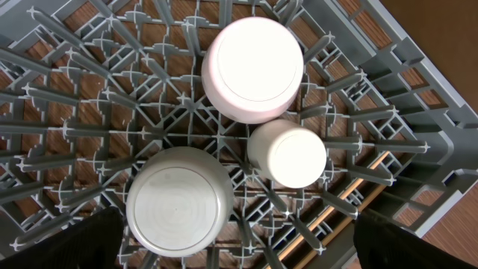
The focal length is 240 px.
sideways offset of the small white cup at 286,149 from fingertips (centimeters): right by 4.3
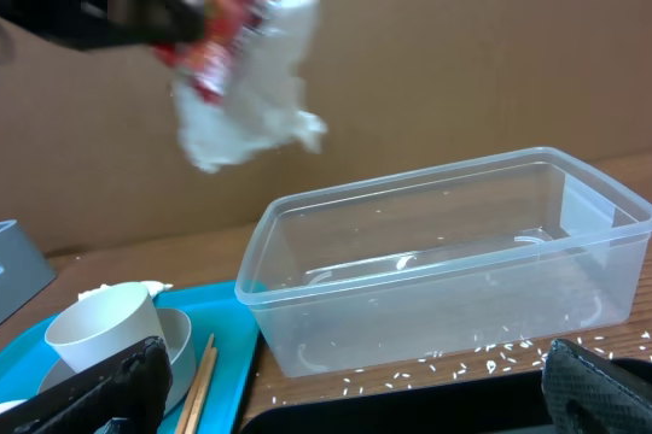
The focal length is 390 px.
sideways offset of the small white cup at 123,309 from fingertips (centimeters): left by 19.8
